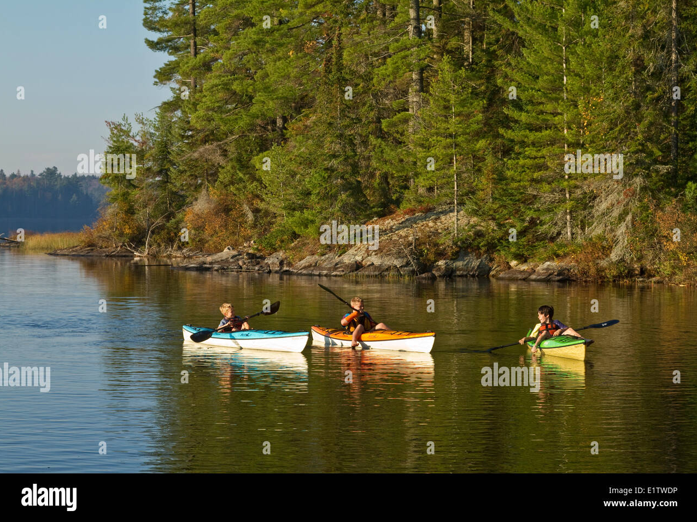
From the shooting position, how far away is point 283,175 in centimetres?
6213

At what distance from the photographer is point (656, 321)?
1134 inches

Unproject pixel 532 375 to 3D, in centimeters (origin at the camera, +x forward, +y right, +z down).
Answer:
(1971, 442, 275)

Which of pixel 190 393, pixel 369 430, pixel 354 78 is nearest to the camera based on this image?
pixel 369 430

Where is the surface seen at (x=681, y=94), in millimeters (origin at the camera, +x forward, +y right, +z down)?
(46013, 18688, -9374)

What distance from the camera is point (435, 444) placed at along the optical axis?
1339 centimetres

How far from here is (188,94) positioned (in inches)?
3133

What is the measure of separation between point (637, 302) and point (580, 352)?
15264mm

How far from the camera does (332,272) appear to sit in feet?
177

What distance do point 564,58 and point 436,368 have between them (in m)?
33.1

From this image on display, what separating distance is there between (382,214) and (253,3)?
25479 mm

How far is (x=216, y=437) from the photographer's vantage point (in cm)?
1392

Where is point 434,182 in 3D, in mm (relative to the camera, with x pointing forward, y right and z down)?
(53182, 5602, -5123)

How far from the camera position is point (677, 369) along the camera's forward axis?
1995 centimetres

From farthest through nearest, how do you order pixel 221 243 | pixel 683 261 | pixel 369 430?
pixel 221 243
pixel 683 261
pixel 369 430

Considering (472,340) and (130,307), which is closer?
(472,340)

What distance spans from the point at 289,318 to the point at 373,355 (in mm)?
8679

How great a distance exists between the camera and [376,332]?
910 inches

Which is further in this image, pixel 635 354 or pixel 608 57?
pixel 608 57

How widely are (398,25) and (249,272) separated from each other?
20644 millimetres

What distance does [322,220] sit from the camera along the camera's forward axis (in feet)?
189

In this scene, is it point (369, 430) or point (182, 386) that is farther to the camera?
point (182, 386)

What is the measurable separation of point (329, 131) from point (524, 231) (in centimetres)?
1470
